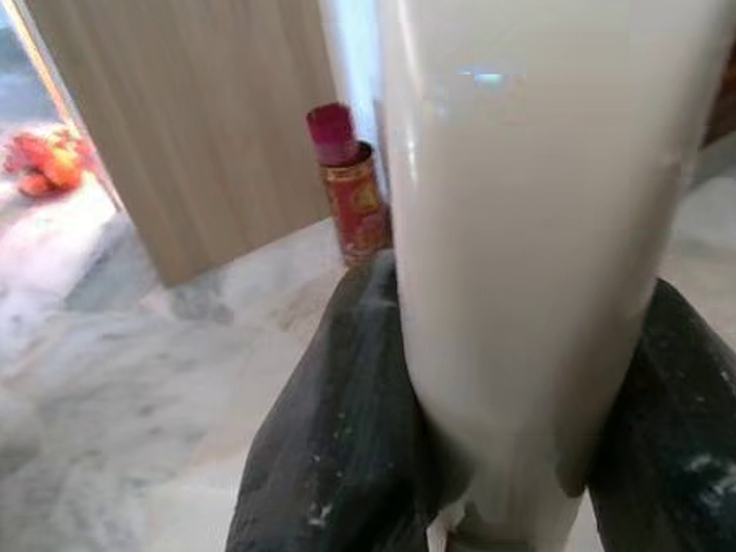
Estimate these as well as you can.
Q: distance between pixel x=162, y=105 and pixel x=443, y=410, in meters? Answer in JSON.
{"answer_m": 1.214}
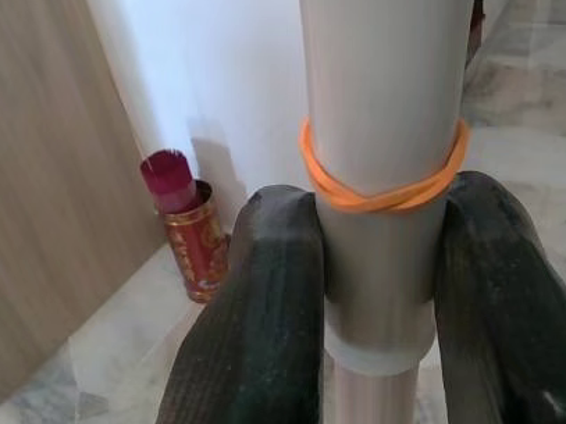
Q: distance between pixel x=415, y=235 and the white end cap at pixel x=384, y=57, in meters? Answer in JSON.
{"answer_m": 0.028}
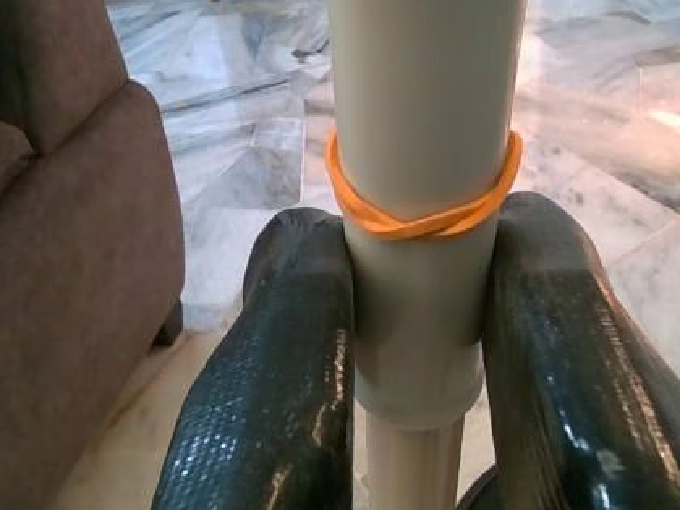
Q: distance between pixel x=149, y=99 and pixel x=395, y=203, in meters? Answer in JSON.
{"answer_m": 0.865}
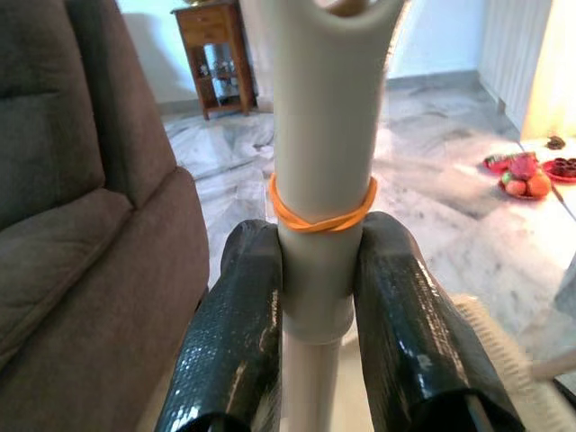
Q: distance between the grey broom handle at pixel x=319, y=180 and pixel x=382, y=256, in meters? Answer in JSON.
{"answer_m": 0.022}
